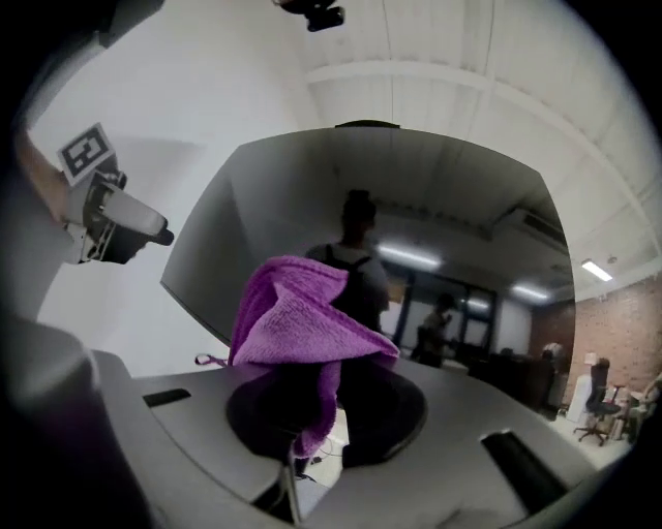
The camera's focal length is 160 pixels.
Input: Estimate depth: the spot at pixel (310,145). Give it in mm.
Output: Around 403 millimetres.
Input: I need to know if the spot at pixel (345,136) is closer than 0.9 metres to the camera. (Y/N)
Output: Y
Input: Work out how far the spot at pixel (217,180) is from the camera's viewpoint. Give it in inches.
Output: It's 18.7 inches away.
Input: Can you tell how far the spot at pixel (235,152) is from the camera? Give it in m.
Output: Roughly 0.541 metres.
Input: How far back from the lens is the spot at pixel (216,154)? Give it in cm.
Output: Approximately 59.5 centimetres.
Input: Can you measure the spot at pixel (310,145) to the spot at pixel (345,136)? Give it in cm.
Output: ~11.0 centimetres
